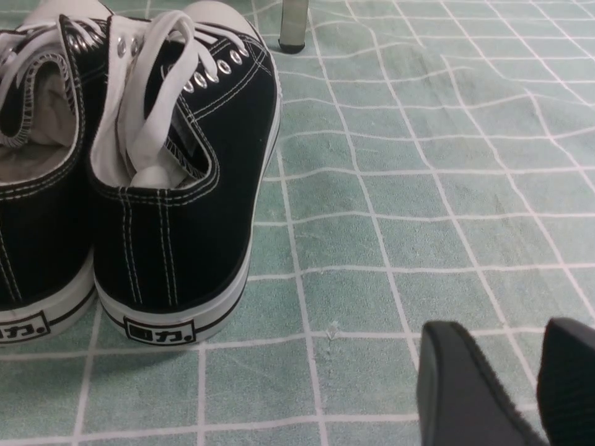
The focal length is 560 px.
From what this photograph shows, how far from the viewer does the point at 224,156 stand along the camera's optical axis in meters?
0.226

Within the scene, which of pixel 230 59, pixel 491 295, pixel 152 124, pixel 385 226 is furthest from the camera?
pixel 385 226

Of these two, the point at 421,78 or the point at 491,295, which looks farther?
the point at 421,78

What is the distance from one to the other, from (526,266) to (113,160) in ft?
0.721

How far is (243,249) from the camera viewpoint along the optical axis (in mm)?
253

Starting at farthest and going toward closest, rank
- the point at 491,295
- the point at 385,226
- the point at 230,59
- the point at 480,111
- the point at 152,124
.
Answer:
the point at 480,111 > the point at 385,226 > the point at 491,295 > the point at 230,59 > the point at 152,124

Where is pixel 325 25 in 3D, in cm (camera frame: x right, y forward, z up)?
(2.6, 53.2, 18.5)

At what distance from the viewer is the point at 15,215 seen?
0.204 meters

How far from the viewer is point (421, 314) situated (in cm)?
27.7

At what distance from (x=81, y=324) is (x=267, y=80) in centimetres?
14.6

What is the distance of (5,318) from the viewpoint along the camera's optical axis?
0.753ft

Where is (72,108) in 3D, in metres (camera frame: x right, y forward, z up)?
(-0.093, 0.231, 0.048)

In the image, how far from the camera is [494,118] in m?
0.422

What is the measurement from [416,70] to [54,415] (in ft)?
1.233

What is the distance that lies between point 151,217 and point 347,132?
0.219m

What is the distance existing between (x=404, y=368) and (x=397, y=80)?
27.4 cm

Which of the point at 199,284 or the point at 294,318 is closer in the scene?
the point at 199,284

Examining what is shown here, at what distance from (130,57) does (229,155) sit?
0.180ft

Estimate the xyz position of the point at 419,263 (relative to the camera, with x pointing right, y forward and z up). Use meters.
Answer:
(0.065, 0.303, -0.022)

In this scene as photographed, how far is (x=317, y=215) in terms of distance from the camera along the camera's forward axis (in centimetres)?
32.8

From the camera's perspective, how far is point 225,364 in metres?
0.250

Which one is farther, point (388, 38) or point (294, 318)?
point (388, 38)

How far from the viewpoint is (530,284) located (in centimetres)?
29.7
